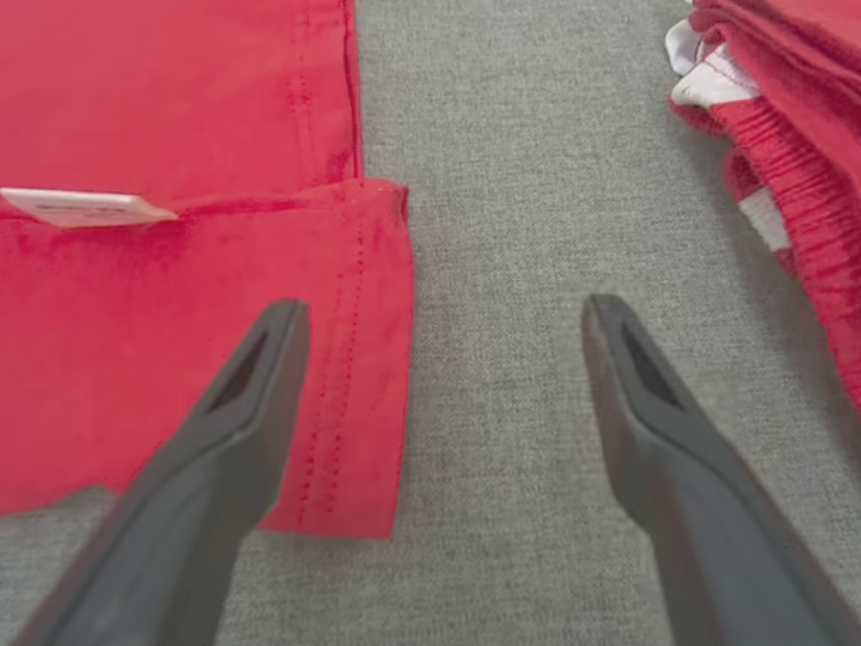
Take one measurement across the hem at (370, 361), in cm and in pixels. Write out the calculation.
True size ≈ 7.3 cm
Edge pixels: (324, 534), (406, 232)
Apparent size = sqrt((406 - 324)^2 + (534 - 232)^2) = 313 px
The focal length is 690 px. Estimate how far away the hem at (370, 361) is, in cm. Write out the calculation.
Distance = focal length * true size / apparent size = 690 * 7.3 / 313 = 16.1 cm
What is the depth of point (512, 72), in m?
0.212
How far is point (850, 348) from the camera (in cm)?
13.6
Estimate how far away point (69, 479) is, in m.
0.144
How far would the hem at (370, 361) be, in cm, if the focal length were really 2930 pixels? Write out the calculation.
Distance = focal length * true size / apparent size = 2930 * 7.3 / 313 = 68.3 cm
